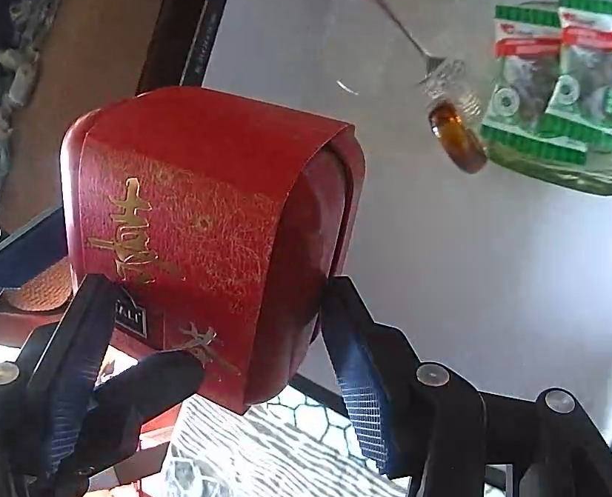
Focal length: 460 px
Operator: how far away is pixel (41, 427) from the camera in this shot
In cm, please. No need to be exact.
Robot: about 7 centimeters
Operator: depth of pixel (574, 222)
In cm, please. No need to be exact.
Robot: about 24 centimeters
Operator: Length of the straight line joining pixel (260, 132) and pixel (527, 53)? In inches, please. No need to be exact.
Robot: about 8 inches
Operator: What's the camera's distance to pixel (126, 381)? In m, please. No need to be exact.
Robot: about 0.10 meters
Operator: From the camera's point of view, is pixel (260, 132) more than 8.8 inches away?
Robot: no
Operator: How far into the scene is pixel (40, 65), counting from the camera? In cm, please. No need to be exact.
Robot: about 66 centimeters
